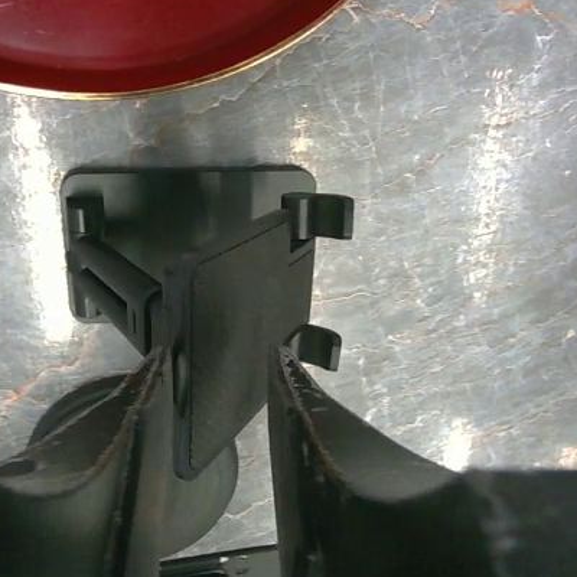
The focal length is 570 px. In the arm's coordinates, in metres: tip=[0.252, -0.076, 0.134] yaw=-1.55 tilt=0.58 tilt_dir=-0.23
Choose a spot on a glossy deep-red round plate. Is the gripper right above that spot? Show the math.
Glossy deep-red round plate: at (121, 18)
Going straight down, the gripper lands at: (218, 349)
Offset right in the image ≈ -0.022 m
Offset up in the image ≈ 0.096 m
Image right, in the arm's axes = (cos(yaw), sin(yaw)) = (cos(-1.55), sin(-1.55)) = (0.021, -1.000)
Image up, in the arm's axes = (-sin(yaw), cos(yaw)) = (1.000, 0.021)
Move = offset right · image right + offset up · image up = -0.022 · (0.021, -1.000) + 0.096 · (1.000, 0.021) = (0.096, 0.024) m
Goal = tip + move = (0.252, -0.076) + (0.096, 0.024) = (0.348, -0.052) m
Length of the move = √(0.096² + 0.024²) = 0.099 m
Lined up (within 0.02 m)? 0.099 ≥ 0.02, so no
